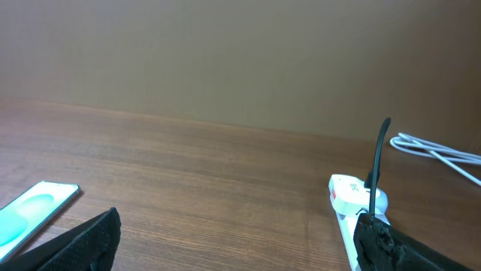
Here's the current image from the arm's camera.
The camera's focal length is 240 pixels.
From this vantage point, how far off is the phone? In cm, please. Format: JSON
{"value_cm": 31.3}

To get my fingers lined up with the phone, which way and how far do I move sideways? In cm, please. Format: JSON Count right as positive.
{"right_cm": -27.5}

